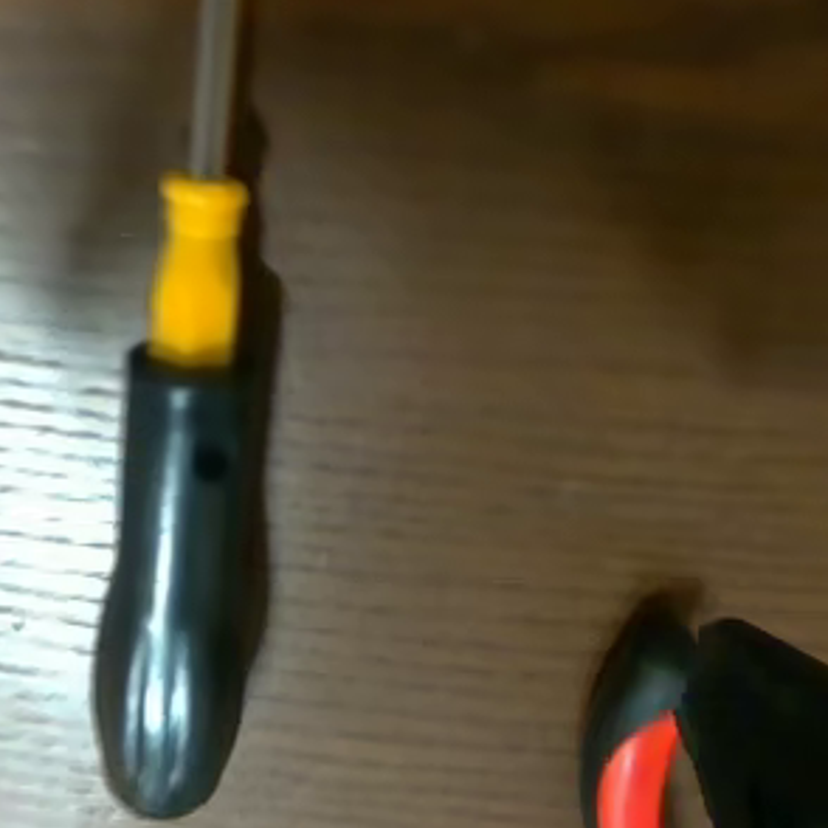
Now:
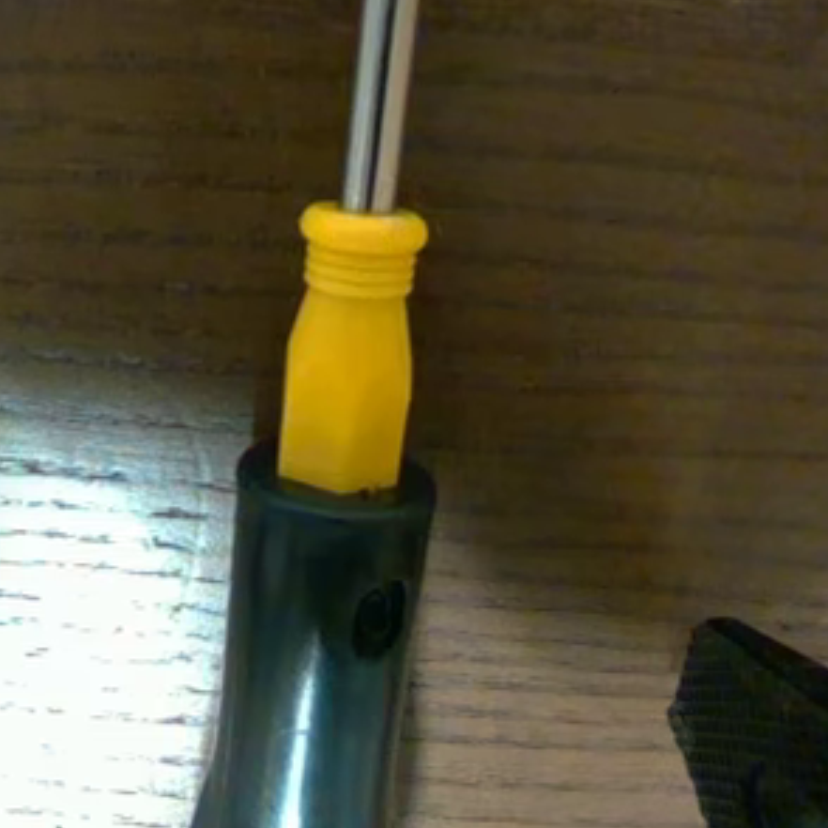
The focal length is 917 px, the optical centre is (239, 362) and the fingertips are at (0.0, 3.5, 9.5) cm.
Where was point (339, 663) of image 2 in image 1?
[189, 485]
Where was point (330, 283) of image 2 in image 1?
[182, 228]
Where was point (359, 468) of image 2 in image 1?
[203, 355]
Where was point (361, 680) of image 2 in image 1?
[206, 495]
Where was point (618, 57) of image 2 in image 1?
[386, 82]
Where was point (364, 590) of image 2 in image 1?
[204, 439]
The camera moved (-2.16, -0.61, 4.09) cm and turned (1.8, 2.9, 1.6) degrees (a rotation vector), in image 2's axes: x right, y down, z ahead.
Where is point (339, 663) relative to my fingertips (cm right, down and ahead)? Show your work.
Match in image 1: (189, 485)
Lens distortion: small
With the camera's turn undone = (189, 485) rotated by (-1.8, -2.9, -1.6) degrees = (146, 517)
Shift in x = 146 − 339 = -193 px
Pixels from centre = 146 − 239 = -93 px
Depth = (focal length × move right − pixels from centre × move ahead) / shift = (917 × (-2.16) − (-93) × 4.09) / (-193) = (-1980.72 − (-380.37)) / (-193) = -1600.35 / (-193) = 8.3 cm
Right of the camera = (x − centre x) × depth / focal length = (339 − 239) × 8.3 / 917 = 0.9 cm
Down from the camera = (y − centre y) × depth / focal length = (663 − 362) × 8.3 / 917 = 2.7 cm
Offset = (right, down, depth) − fingertips = (0.9, 2.7, 8.3) − (0.0, 3.5, 9.5) = (0.9, -0.8, -1.2) cm
Would the fingertips close on that exact spot? maybe
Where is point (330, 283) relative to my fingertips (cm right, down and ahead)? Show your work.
Match in image 1: (182, 228)
Lens distortion: small
With the camera's turn undone = (182, 228) rotated by (-1.8, -2.9, -1.6) degrees = (132, 259)
Shift in x = 132 − 330 = -198 px
Pixels from centre = 132 − 239 = -107 px
Depth = (focal length × move right − pixels from centre × move ahead) / shift = (917 × (-2.16) − (-107) × 4.09) / (-198) = (-1980.72 − (-437.63)) / (-198) = -1543.09 / (-198) = 7.8 cm
Right of the camera = (x − centre x) × depth / focal length = (330 − 239) × 7.8 / 917 = 0.8 cm
Down from the camera = (y − centre y) × depth / focal length = (283 − 362) × 7.8 / 917 = -0.7 cm
Offset = (right, down, depth) − fingertips = (0.8, -0.7, 7.8) − (0.0, 3.5, 9.5) = (0.8, -4.2, -1.7) cm
Would the fingertips close on that exact spot? no
